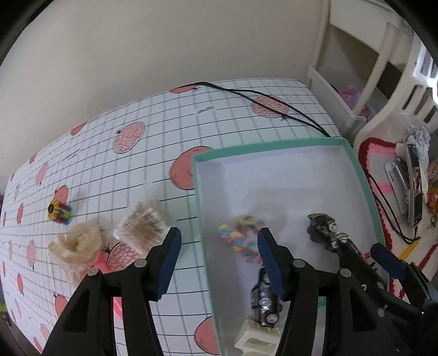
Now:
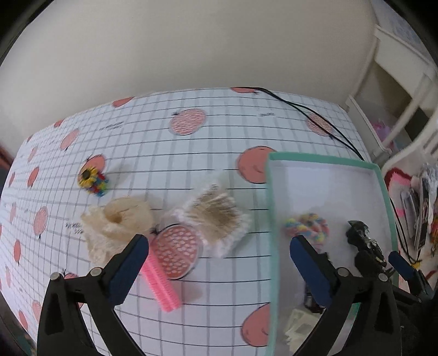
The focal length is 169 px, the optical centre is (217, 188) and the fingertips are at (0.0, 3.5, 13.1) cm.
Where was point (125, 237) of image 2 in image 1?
[79, 260]
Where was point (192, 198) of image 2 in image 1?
[124, 217]
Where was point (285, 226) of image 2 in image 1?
[218, 234]
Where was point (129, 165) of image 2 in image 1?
[84, 191]
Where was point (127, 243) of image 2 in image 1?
[83, 264]
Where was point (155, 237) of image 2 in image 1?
[109, 255]
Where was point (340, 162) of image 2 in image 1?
[293, 145]
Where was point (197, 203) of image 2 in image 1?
[127, 222]
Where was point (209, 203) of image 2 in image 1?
[138, 221]
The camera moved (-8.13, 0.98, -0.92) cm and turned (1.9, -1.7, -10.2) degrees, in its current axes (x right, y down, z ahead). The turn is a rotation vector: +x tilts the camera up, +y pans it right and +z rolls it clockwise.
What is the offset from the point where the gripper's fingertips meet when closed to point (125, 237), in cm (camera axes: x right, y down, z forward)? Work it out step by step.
Same point in image 1: (79, 260)
Lens distortion: too large to triangulate
Estimated depth ~ 14.6 cm
Right of the camera ~ -9.3 cm
Down from the camera ~ 4.9 cm
Offset = (right, down, depth) - fingertips = (-9.3, 4.9, 14.6) - (0.0, 3.5, 13.1) = (-9.3, 1.4, 1.5) cm
Between the fingers? no
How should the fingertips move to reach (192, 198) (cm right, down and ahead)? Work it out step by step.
Same point in image 1: (124, 217)
Lens distortion: too large to triangulate
Estimated depth ~ 18.7 cm
Right of the camera ~ -2.9 cm
Down from the camera ~ 1.0 cm
Offset = (right, down, depth) - fingertips = (-2.9, 1.0, 18.7) - (0.0, 3.5, 13.1) = (-2.9, -2.5, 5.6) cm
Between the fingers? no
